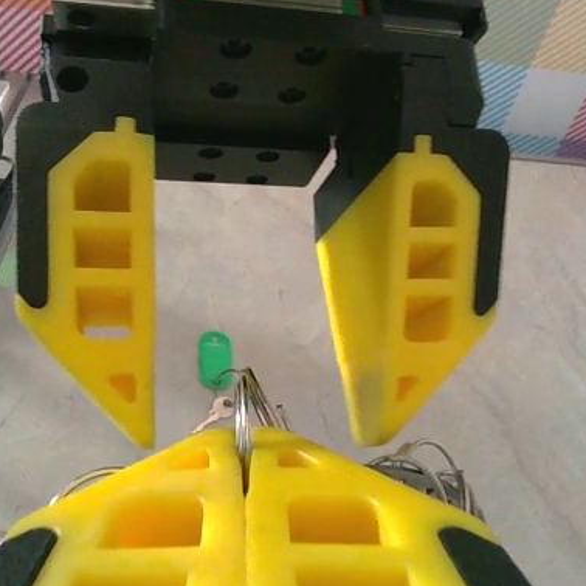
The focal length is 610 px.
The green tag at 214,344: still ahead of the fingertips after they advance 50cm in the direction they face? (yes/no)
No

Tell me the along-axis distance from the gripper's tips to the silver key at 220,410.
About 22.5cm

Sideways distance, fingertips to the silver key at 220,410?
1.2cm left

What lateral offset do the fingertips have to make up to be aligned with the green tag at 214,344?
1.8cm left

